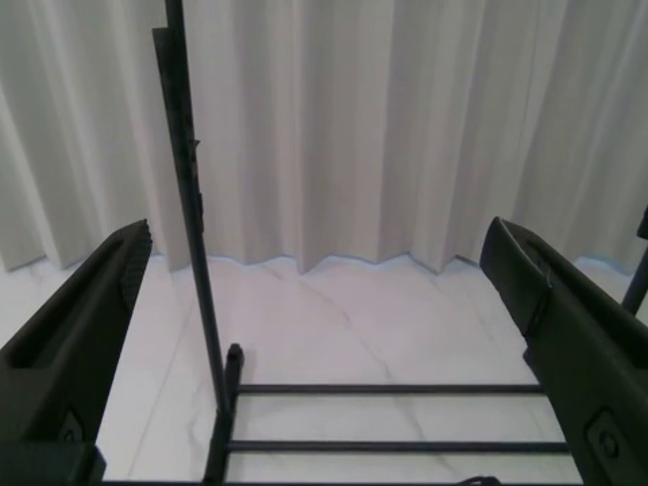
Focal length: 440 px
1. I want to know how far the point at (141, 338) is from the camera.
~109.7 cm
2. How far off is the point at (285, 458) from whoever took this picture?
~82.7 cm
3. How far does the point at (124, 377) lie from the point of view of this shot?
~97.6 cm
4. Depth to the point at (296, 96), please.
~115.3 cm
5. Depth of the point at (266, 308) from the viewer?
~122.6 cm
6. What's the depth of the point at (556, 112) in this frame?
~122.4 cm
